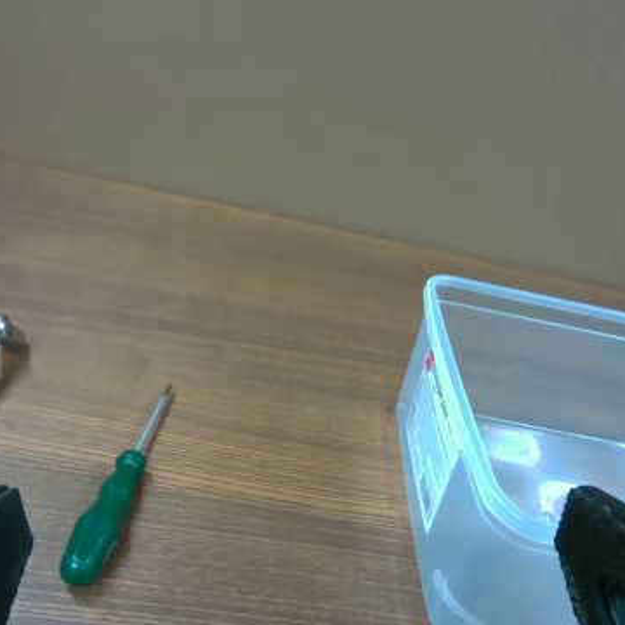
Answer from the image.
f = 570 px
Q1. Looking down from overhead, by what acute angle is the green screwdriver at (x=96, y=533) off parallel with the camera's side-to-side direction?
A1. 83°

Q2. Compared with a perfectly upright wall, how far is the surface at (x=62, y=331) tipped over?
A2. 90°

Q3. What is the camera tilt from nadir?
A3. 58°

